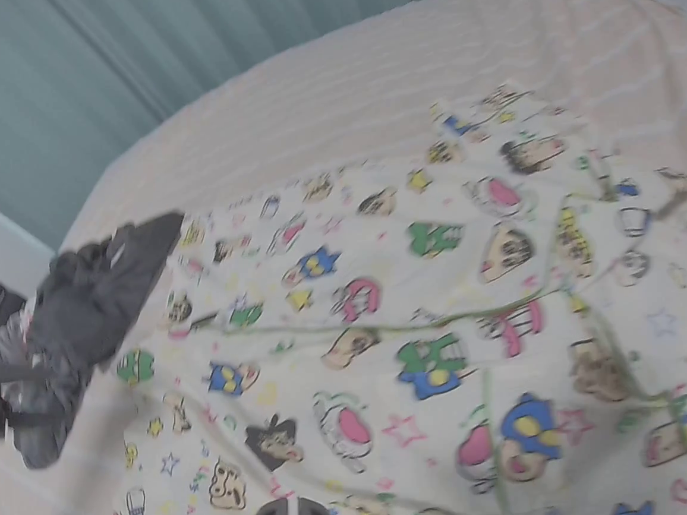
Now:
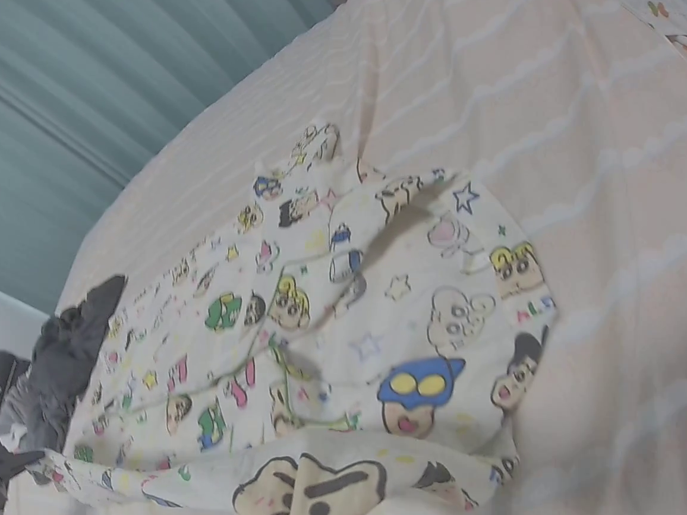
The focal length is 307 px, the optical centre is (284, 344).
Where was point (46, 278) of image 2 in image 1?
[54, 207]
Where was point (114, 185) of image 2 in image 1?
[152, 115]
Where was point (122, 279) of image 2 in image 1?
[180, 216]
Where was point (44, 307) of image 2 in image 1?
[47, 240]
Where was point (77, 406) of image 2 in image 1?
[95, 375]
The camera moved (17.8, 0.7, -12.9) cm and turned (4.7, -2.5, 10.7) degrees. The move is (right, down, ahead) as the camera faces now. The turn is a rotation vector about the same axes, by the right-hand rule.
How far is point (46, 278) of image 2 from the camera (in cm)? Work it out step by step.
In image 1: (54, 207)
Lens distortion: too large to triangulate
Depth ≈ 200.4 cm
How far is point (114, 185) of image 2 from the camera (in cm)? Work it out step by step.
In image 1: (152, 115)
Lens distortion: too large to triangulate
Depth ≈ 154.9 cm
